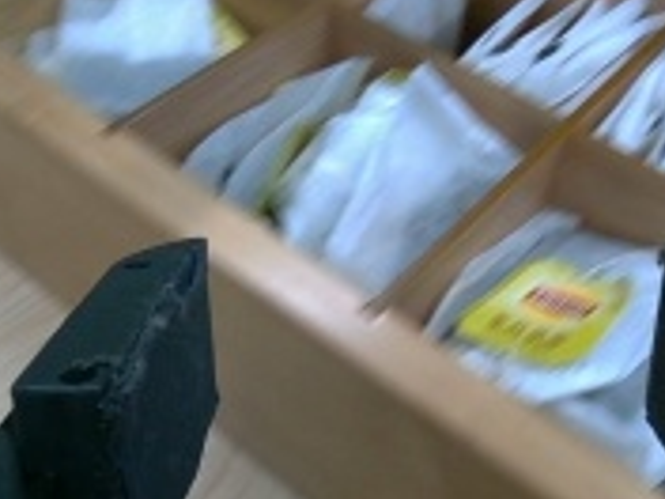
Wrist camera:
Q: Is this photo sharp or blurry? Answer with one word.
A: Blurry
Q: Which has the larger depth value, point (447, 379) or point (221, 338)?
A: Between point (447, 379) and point (221, 338), the greater distance from the camera belongs to point (221, 338).
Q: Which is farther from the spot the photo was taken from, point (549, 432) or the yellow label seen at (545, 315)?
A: Of the pair point (549, 432) and the yellow label seen at (545, 315), the one farther out is the yellow label seen at (545, 315).
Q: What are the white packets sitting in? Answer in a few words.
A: A wooden box with compartments
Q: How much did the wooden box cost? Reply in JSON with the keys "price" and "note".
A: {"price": null, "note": "The photo doesn't show what the box cost, so I can't tell."}
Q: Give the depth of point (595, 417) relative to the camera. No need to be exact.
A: The picture puts point (595, 417) at a depth of 14 cm.
